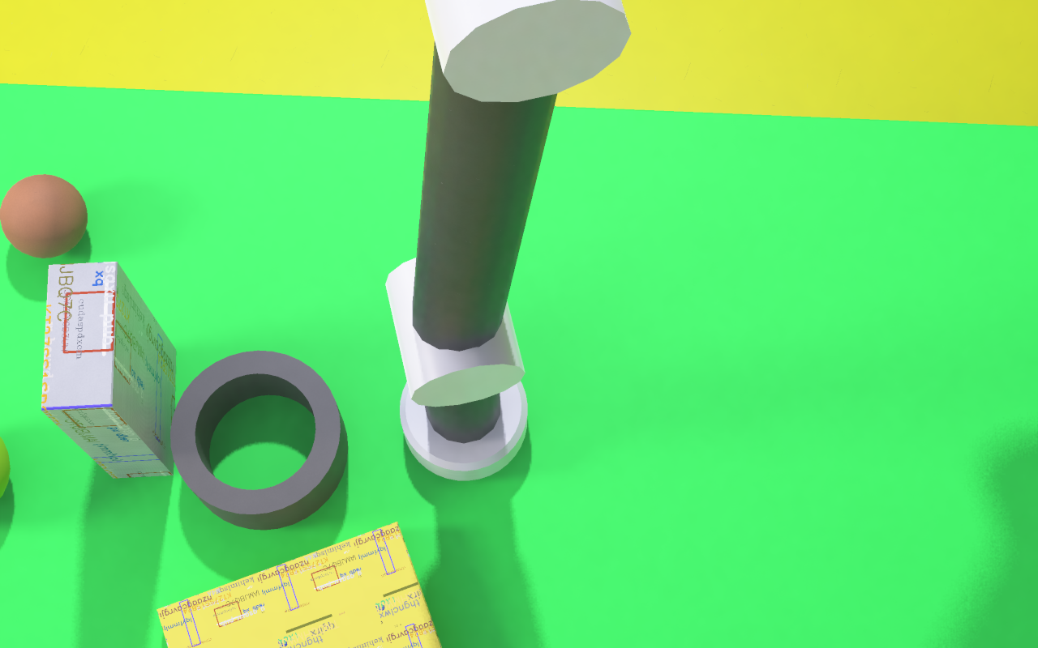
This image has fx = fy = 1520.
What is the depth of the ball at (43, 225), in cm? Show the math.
True size ≈ 5.6 cm
Edge pixels: (43, 174), (43, 257)
Size in pixels = 257 − 174 = 83 px
Distance from the camera = focal length × true size ÷ size in pixels = 1520 × 5.6 ÷ 83 = 102.6 cm
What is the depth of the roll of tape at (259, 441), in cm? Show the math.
True size ≈ 11.5 cm
Edge pixels: (219, 360), (299, 521)
Size in pixels = √((299 − 219)² + (521 − 360)²) = 180 px
Distance from the camera = focal length × true size ÷ size in pixels = 1520 × 11.5 ÷ 180 = 97.1 cm
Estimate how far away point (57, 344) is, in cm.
85.8
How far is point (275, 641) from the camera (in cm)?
93.9
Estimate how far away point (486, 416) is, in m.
0.936
